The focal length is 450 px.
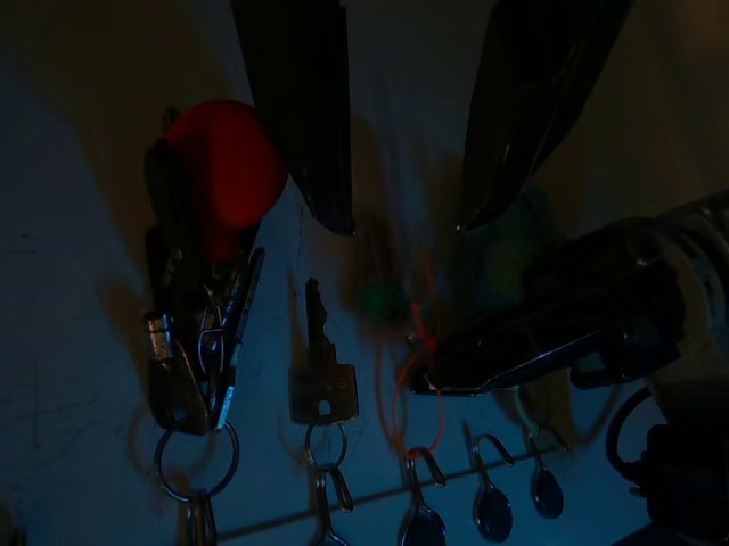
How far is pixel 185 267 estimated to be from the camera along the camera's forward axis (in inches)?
4.23

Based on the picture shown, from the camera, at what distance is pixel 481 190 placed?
96mm

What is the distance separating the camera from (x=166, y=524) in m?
0.133

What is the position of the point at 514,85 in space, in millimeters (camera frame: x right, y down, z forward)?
(25, -32, 74)

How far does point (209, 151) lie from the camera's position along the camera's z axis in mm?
102

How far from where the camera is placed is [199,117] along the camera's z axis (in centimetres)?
10.4

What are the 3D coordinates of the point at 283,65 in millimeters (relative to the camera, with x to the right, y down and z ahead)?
(-13, -34, 70)

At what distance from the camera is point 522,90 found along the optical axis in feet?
0.237

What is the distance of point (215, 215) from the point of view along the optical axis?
0.345 ft

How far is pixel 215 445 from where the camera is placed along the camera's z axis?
15.0 cm

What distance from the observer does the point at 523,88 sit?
0.236 ft
